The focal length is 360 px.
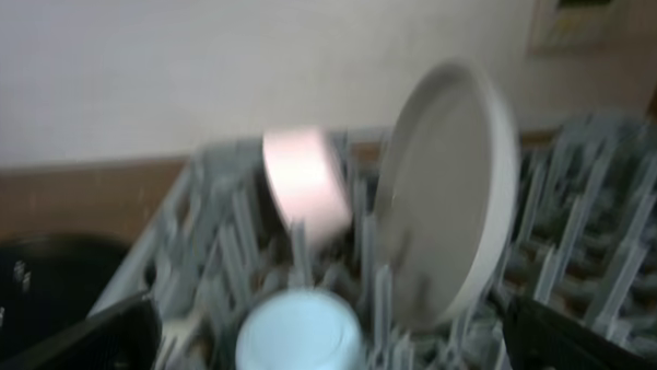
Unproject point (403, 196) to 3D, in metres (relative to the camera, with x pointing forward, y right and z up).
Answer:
(0.327, 0.069, -0.010)

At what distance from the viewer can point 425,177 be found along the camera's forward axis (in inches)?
11.66

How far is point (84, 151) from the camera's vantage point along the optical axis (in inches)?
24.81

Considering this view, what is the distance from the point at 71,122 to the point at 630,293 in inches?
30.80

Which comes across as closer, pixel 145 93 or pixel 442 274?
pixel 442 274

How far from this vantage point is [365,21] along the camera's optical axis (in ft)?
1.77

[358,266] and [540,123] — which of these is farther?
[540,123]

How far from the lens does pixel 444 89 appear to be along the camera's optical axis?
265mm

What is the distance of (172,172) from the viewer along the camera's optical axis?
1.889 ft

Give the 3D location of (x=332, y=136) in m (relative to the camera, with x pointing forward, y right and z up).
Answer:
(0.407, 0.005, 0.056)

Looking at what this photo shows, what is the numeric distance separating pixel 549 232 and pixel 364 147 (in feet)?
0.70

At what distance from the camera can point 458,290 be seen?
186 mm

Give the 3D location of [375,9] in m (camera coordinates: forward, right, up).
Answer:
(0.533, 0.071, 0.266)

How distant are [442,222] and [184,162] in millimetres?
480

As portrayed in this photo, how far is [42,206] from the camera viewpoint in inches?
19.99

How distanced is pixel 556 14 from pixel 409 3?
230mm

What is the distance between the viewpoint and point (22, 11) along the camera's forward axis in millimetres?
518

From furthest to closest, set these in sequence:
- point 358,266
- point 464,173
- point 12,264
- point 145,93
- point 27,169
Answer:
point 27,169, point 145,93, point 12,264, point 358,266, point 464,173

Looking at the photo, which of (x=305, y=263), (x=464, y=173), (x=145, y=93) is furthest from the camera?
(x=145, y=93)

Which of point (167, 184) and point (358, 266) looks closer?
point (358, 266)

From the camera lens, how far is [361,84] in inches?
23.19

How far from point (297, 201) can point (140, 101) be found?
446mm

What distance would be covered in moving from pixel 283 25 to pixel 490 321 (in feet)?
1.57
